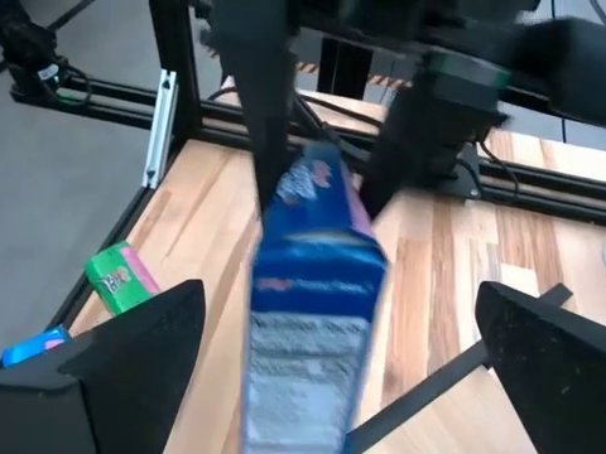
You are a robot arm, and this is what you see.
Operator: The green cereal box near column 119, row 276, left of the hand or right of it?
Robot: Left, as far as I can tell.
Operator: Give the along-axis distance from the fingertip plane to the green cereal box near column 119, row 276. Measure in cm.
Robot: About 18.2 centimeters along the axis.
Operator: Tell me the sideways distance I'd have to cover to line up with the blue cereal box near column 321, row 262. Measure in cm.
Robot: 0.6 centimeters left to line up with the blue cereal box near column 321, row 262.
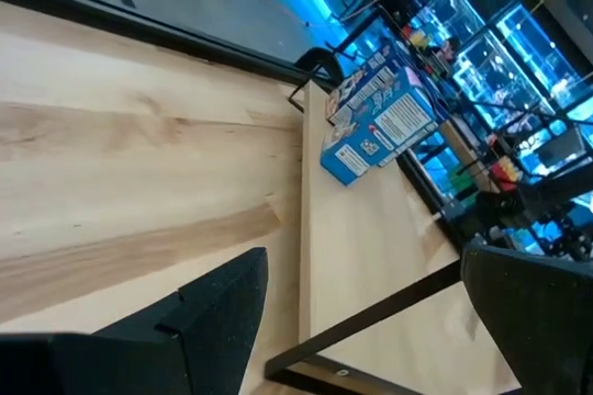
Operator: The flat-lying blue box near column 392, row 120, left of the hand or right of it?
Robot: Right, as far as I can tell.
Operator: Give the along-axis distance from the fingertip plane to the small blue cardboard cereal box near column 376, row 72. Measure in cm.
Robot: About 36.7 centimeters along the axis.
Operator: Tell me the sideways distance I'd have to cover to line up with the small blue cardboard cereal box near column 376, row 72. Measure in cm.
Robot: 4.3 centimeters right to line up with the small blue cardboard cereal box near column 376, row 72.
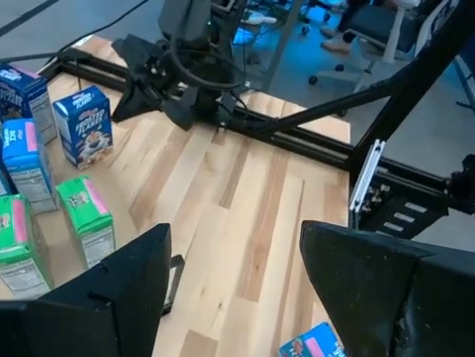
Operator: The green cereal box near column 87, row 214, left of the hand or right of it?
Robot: Left, as far as I can tell.
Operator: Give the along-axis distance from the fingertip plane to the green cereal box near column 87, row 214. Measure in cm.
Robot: About 22.8 centimeters along the axis.
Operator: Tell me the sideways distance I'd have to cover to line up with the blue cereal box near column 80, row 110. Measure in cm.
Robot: 19.9 centimeters left to line up with the blue cereal box near column 80, row 110.
